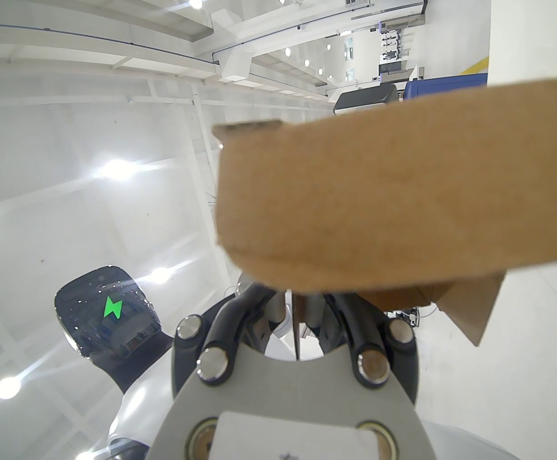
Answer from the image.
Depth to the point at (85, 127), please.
3.08 meters
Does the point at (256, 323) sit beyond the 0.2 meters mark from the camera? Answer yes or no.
no
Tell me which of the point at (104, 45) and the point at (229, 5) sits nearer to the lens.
the point at (104, 45)
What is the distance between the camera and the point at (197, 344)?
0.07 meters
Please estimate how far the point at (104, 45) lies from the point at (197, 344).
4.12 meters
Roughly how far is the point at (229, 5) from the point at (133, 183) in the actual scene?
3.66 meters
